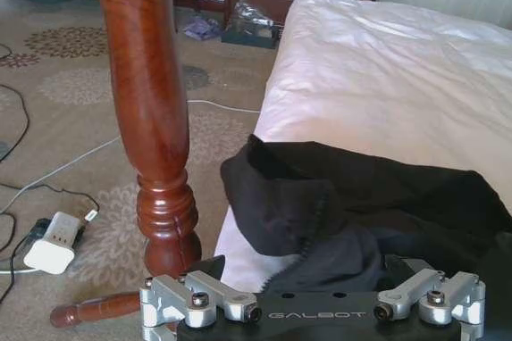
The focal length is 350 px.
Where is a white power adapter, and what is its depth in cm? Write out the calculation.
Position in the image: (53, 241)
Opposite edges: (39, 271), (75, 217)
Apparent span = √((75 − 39)² + (271 − 217)²) = 65 px
Real span ≈ 18.3 cm
Distance from the camera = focal length × real span / apparent span = 350 × 18.3 / 65 = 98.5 cm
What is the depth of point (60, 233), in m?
1.010
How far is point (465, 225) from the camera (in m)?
0.366
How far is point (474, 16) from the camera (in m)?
3.121
